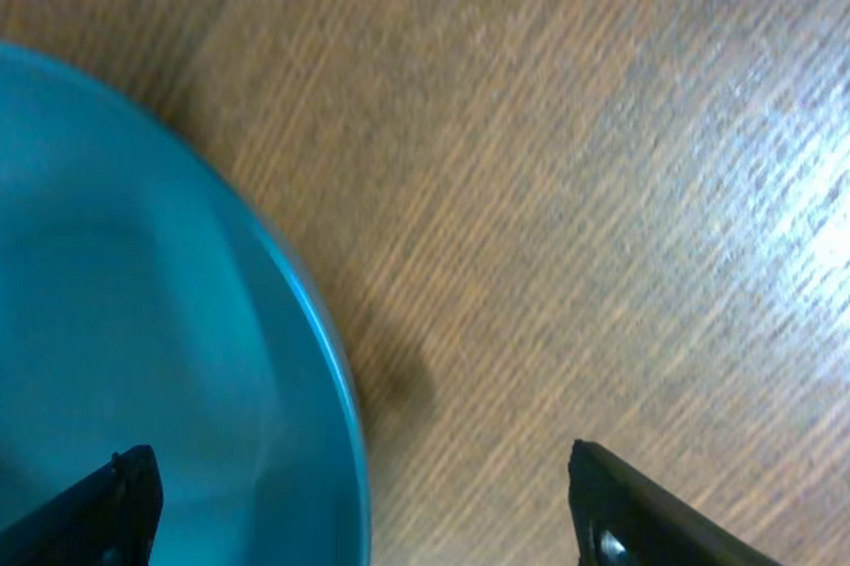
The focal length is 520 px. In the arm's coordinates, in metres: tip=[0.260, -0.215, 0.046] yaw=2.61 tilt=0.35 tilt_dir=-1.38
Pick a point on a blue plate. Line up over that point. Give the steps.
Blue plate: pixel (90, 319)
Where the gripper would land: (400, 373)
Gap right in the picture: about -0.103 m
Gap up in the picture: about 0.010 m
Picture right, in the arm's axes = (cos(yaw), sin(yaw)) = (cos(2.61), sin(2.61)) = (-0.862, 0.507)
Picture up, in the arm's axes = (-sin(yaw), cos(yaw)) = (-0.507, -0.862)
Move = gap right * picture right + gap up * picture up = -0.103 * (-0.862, 0.507) + 0.010 * (-0.507, -0.862) = (0.084, -0.061) m
Target = tip + move = (0.260, -0.215) + (0.084, -0.061) = (0.344, -0.276) m
Distance to move = sqrt(0.084^2 + (-0.061)^2) = 0.104 m
Lined up already (within 0.02 m)? 0.104 >= 0.02, so no
